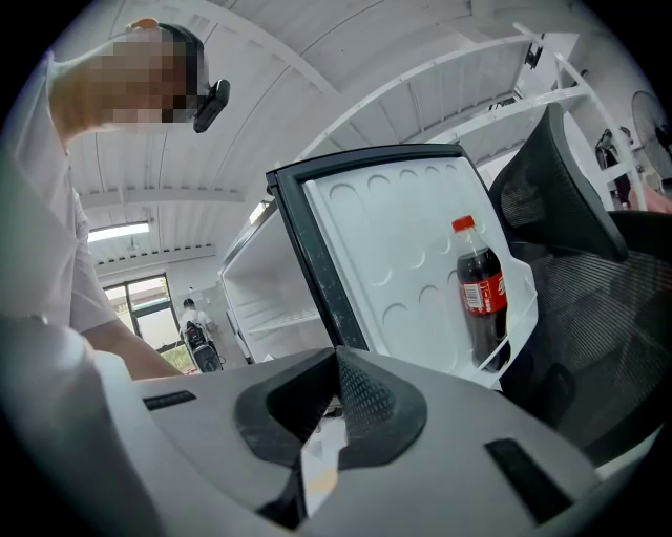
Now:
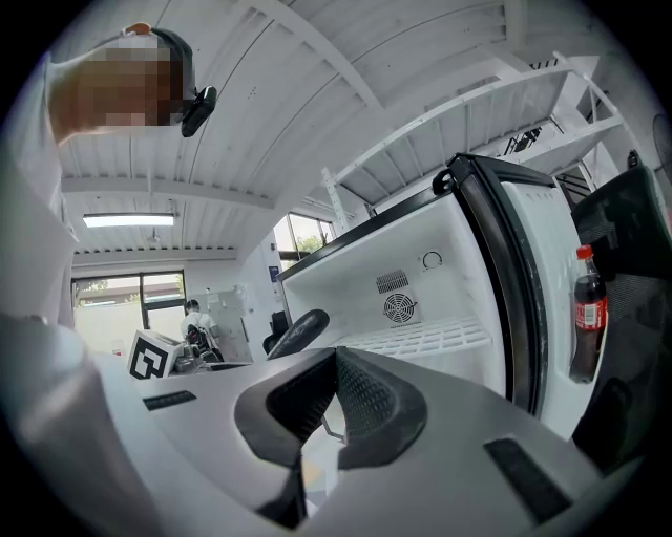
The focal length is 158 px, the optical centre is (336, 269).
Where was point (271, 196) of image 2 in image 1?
[240, 190]
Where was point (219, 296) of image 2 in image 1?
[203, 293]
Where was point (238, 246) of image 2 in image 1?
[216, 242]
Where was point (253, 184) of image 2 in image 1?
[220, 180]
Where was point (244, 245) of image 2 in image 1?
[221, 241]
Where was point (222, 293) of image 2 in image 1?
[205, 290]
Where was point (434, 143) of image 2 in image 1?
[381, 125]
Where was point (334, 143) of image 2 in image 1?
[295, 131]
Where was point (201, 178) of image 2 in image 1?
[169, 183]
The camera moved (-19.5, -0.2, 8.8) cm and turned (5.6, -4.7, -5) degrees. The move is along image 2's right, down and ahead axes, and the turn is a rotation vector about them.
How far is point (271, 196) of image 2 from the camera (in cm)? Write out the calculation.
Match in image 1: (240, 190)
Lens distortion: too large to triangulate
Depth ≈ 224.6 cm
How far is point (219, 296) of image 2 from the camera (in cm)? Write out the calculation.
Match in image 1: (203, 293)
Lens distortion: too large to triangulate
Depth ≈ 264.9 cm
